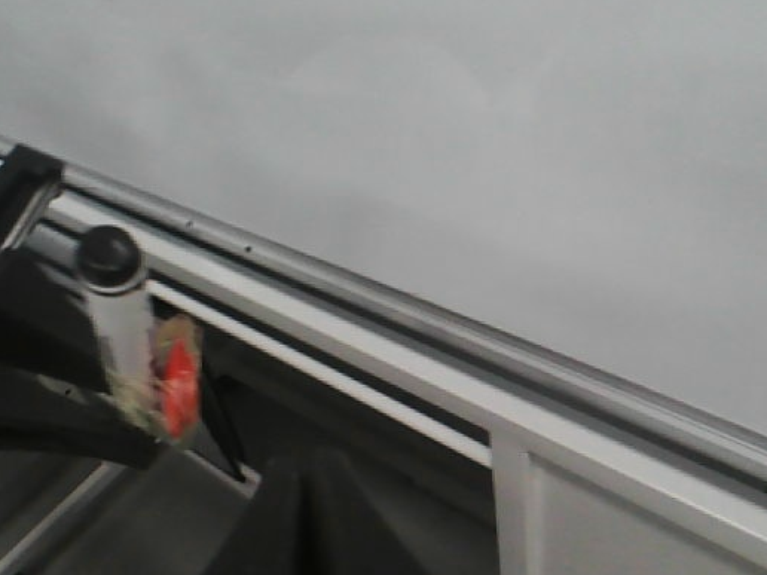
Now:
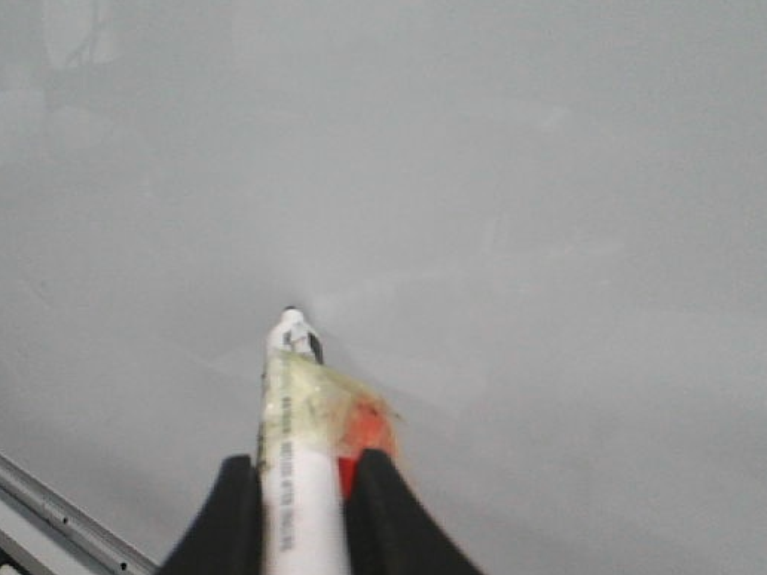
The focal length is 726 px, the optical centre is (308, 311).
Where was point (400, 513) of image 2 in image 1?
on the gripper
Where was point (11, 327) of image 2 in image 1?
[84, 41]
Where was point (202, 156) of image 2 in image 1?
out of view
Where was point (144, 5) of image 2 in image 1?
out of view
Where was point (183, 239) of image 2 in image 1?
out of view
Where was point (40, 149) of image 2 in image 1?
out of view
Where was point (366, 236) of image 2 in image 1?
out of view
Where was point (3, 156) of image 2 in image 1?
out of view
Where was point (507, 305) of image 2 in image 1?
out of view
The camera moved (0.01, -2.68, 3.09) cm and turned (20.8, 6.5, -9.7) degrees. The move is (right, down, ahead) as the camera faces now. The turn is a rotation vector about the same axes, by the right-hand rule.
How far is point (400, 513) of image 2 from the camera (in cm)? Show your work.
In image 1: it moves with the camera, so can't triangulate
Estimated depth ~ 9.2 cm
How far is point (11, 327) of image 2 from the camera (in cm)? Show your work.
In image 1: (84, 41)
Lens distortion: small
Corrected for the turn = (84, 41) rotated by (-20.8, -6.5, 9.7) degrees = (36, 272)
Disparity in y = 272 - 327 = -55 px
Pixels from centre = 272 - 311 = -39 px
Depth = (focal length * move down - pixels from centre * move ahead) / disparity = (726 * (-2.68) - (-39) * 3.09) / (-55) = (-1945.68 - (-120.51)) / (-55) = -1825.17 / (-55) = 33.2 cm
